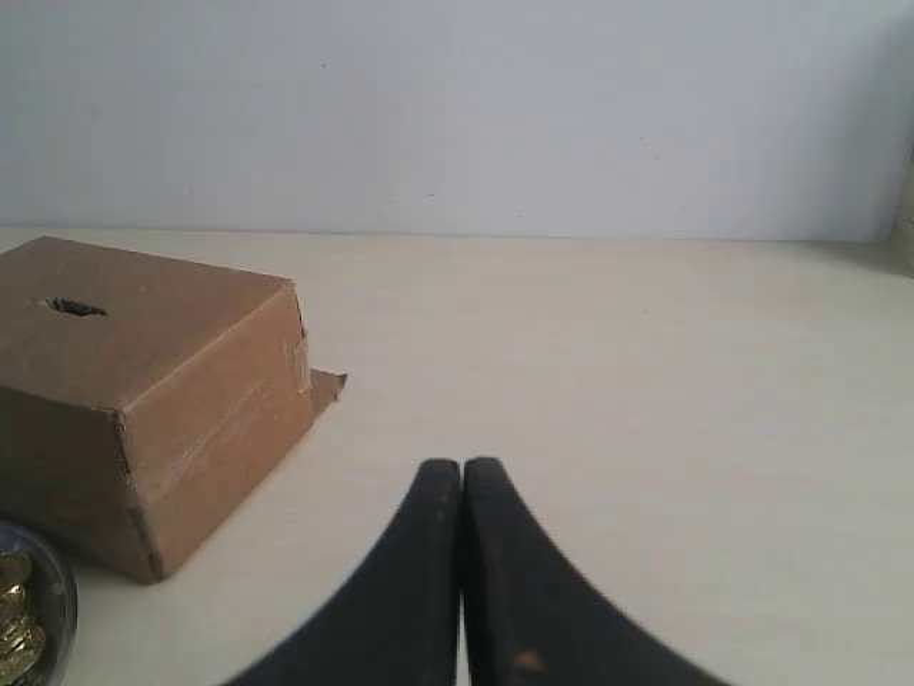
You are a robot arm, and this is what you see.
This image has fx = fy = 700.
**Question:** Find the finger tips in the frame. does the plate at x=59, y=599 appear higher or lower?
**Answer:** Lower.

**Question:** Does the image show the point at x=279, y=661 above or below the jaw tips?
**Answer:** Below.

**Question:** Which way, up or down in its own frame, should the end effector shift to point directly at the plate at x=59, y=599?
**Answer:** Down.

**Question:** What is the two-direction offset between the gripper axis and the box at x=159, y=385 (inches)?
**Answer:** 5.0 inches to the left; 2.4 inches down.

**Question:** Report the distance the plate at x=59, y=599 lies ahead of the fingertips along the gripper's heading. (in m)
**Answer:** 0.157 meters.

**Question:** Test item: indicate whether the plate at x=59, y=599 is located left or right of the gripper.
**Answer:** Left.

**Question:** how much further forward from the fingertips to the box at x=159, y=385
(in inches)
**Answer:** 7.0 inches.

